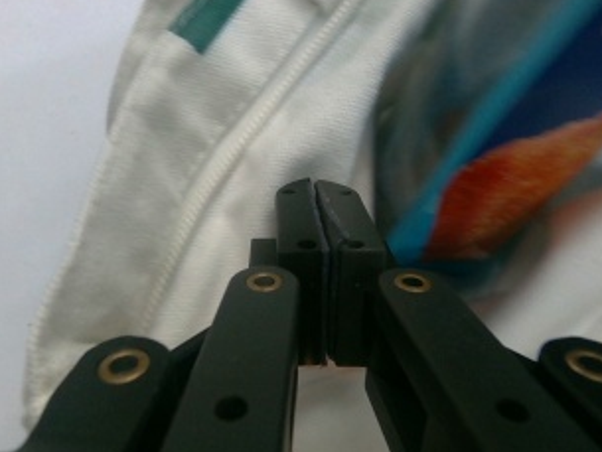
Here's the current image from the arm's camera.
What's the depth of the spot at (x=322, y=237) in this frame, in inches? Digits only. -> 3.6
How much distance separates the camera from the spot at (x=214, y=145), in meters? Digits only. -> 0.119
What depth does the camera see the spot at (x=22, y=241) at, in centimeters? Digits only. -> 17.2
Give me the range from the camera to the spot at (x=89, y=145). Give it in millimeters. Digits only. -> 201
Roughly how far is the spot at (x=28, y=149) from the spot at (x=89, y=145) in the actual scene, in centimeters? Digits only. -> 2.7
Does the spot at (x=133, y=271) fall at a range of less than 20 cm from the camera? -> Yes.
